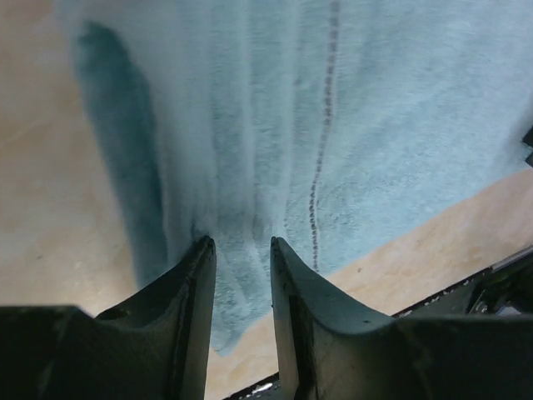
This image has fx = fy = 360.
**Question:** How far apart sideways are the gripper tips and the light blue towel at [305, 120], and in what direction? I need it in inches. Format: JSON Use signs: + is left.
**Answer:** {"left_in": -1.0}

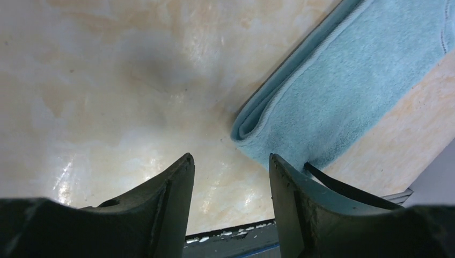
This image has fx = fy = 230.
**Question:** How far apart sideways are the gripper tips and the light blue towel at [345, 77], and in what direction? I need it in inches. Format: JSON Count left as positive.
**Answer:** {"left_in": -4.0}

